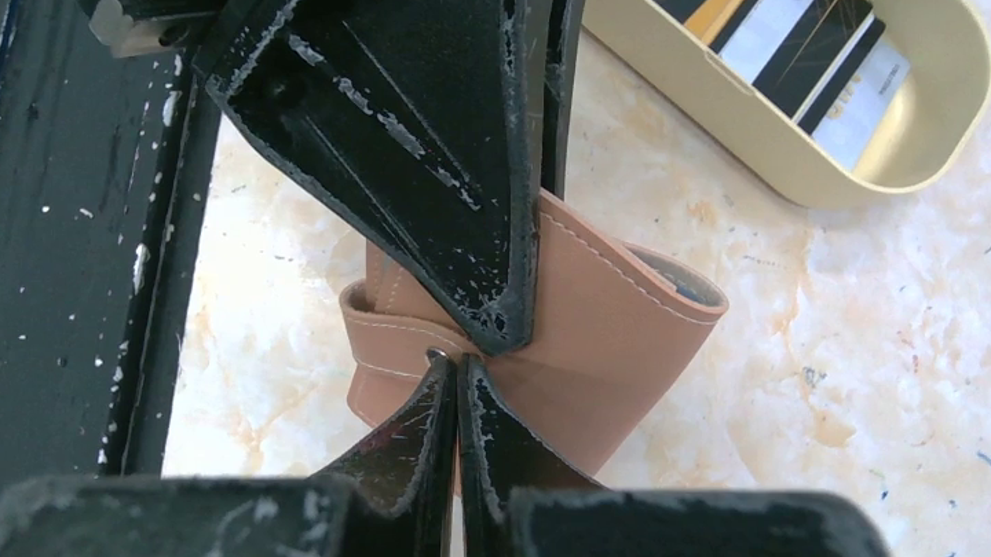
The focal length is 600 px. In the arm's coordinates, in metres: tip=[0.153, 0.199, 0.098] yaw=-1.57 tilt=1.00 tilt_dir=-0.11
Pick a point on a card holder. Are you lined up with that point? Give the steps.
Card holder: pixel (936, 33)
Where the gripper would land, going straight down: (421, 367)
Offset right in the picture ~ 0.221 m
Offset up in the picture ~ 0.145 m
Picture right, in the arm's axes = (cos(yaw), sin(yaw)) = (cos(-1.57), sin(-1.57)) = (0.001, -1.000)
Picture up, in the arm's axes = (-sin(yaw), cos(yaw)) = (1.000, 0.001)
Move = offset right * picture right + offset up * picture up = 0.221 * (0.001, -1.000) + 0.145 * (1.000, 0.001) = (0.145, -0.221) m
Target = tip + move = (0.153, 0.199) + (0.145, -0.221) = (0.298, -0.022) m
Length of the move = sqrt(0.145**2 + (-0.221)**2) = 0.264 m
Lined up (within 0.02 m)? 0.264 >= 0.02, so no
